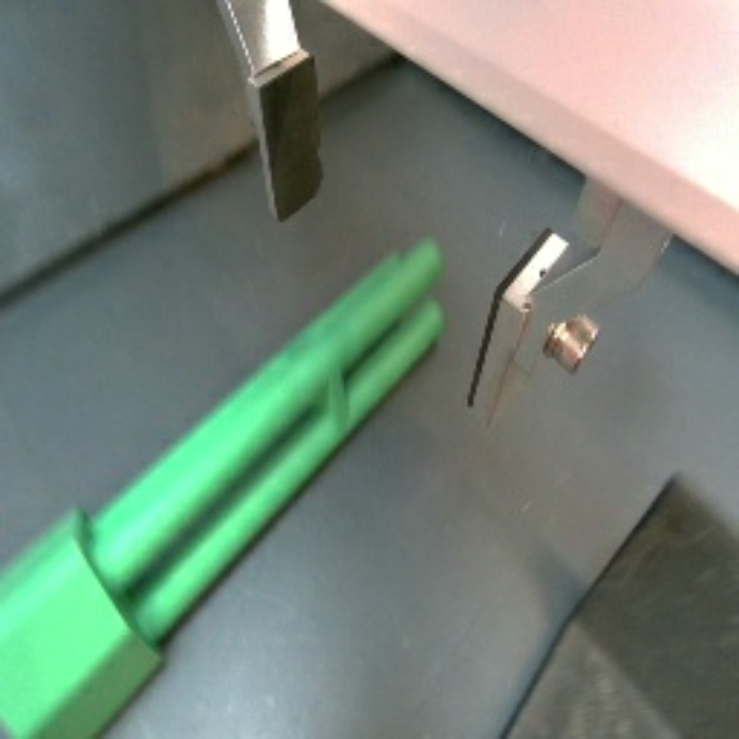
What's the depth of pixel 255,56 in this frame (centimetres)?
It's 11.9 cm away.
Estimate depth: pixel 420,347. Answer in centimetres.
It's 16.7 cm away.
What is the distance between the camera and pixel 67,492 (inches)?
Around 5.9 in.
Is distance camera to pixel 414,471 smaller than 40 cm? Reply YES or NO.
YES.
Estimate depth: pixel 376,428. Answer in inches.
6.4 in, roughly.
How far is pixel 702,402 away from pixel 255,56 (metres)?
Around 0.181 m.
